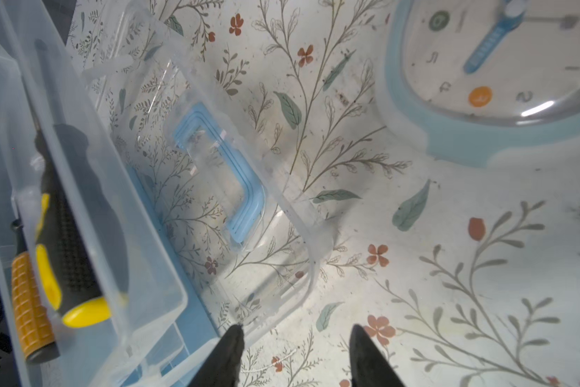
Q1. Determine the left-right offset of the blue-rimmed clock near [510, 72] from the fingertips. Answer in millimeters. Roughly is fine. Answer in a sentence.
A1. My estimate is 87 mm to the right.

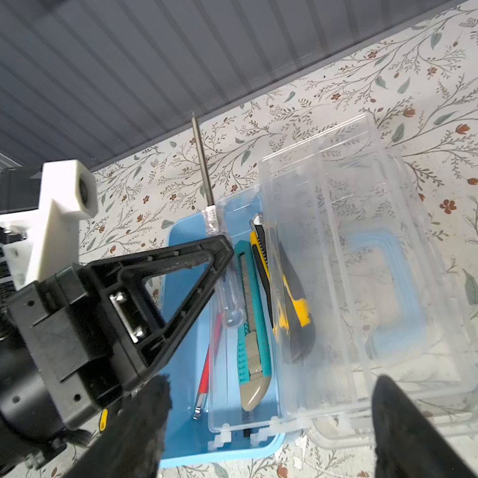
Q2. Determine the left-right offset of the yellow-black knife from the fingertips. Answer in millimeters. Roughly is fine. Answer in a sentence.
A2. My estimate is 20 mm to the right.

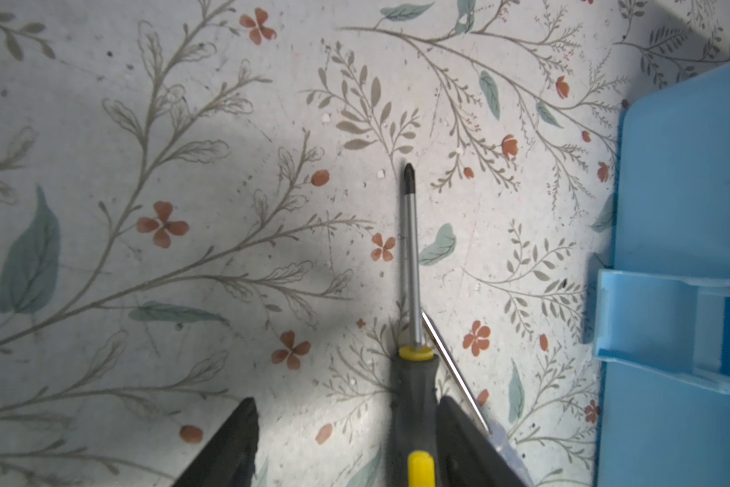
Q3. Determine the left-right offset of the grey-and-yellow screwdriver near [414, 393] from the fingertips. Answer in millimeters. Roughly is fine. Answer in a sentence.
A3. My estimate is 29 mm to the right.

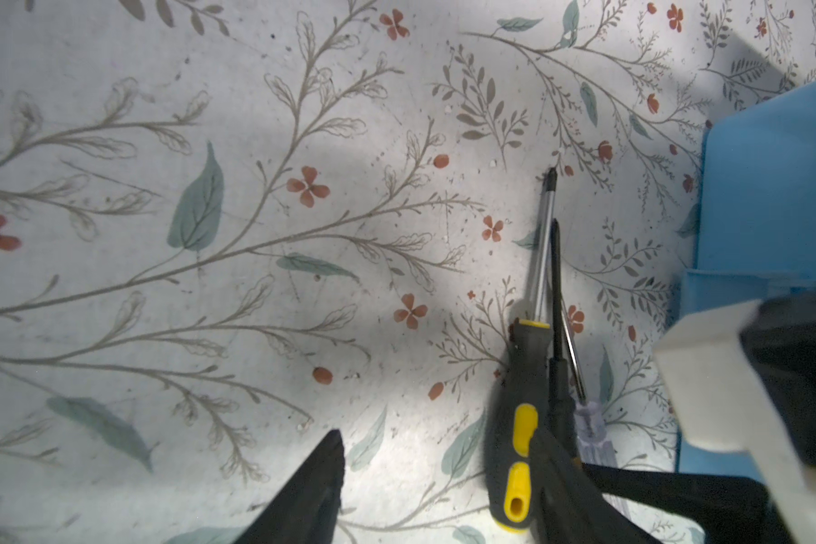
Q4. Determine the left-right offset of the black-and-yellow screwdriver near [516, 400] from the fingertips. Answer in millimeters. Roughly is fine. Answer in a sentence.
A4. My estimate is 38 mm to the right.

